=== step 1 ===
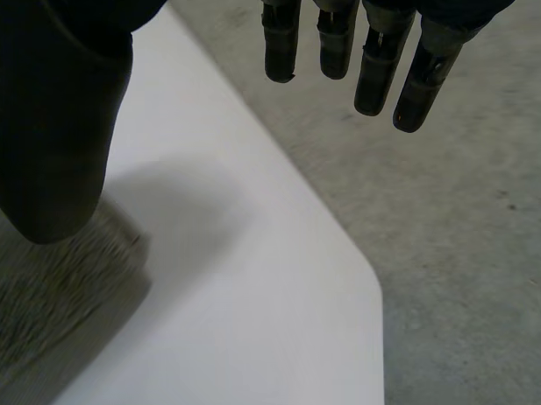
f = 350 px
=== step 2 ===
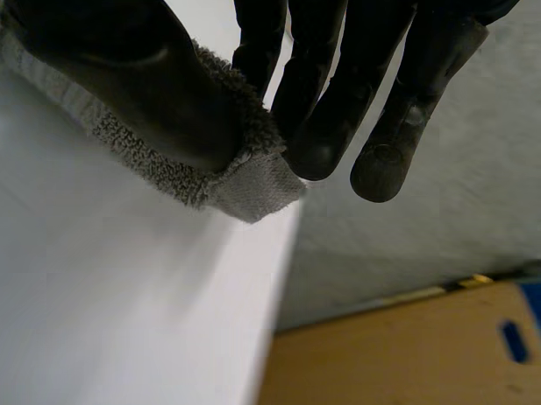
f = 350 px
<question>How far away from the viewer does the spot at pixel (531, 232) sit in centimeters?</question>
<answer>72.0</answer>
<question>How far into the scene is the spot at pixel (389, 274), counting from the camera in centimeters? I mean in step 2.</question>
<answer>87.6</answer>
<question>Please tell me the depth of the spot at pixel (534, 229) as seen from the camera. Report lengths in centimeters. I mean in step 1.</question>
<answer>46.8</answer>
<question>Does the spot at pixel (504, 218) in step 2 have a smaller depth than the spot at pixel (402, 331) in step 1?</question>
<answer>no</answer>
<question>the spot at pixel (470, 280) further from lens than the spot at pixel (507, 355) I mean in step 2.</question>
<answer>yes</answer>
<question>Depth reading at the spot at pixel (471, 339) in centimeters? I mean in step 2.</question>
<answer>75.6</answer>
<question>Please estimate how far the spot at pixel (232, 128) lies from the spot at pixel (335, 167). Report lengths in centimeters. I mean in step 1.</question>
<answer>17.1</answer>
